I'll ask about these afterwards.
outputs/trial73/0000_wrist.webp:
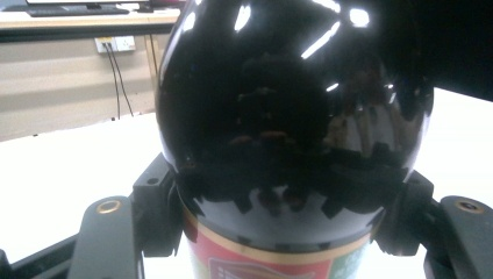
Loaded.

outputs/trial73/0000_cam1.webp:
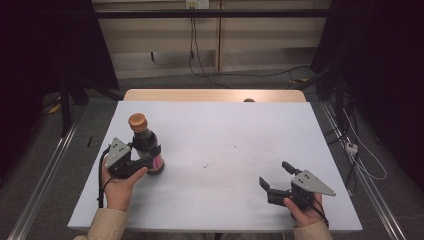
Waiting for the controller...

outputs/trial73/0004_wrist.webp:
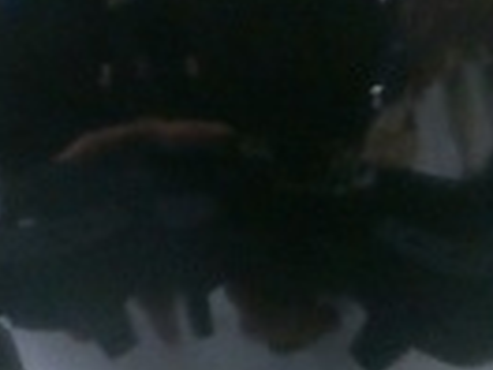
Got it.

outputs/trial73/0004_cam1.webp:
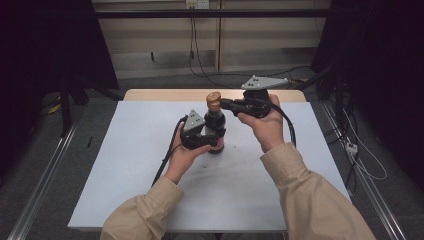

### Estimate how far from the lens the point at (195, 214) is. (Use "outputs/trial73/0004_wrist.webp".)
About 51 mm

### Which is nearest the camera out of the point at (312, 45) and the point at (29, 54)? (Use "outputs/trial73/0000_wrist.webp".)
The point at (312, 45)

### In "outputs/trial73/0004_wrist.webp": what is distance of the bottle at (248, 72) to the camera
About 48 mm

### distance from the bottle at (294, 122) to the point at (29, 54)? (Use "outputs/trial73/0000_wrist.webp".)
About 1379 mm

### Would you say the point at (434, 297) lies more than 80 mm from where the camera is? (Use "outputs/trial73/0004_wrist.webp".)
Nope

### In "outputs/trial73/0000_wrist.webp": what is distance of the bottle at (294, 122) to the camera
About 50 mm

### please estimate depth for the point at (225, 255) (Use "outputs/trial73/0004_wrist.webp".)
About 52 mm

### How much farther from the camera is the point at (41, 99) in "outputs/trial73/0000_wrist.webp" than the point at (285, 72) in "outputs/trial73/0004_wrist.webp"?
1070 mm

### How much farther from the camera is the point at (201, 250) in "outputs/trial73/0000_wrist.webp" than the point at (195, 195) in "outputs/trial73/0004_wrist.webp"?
26 mm

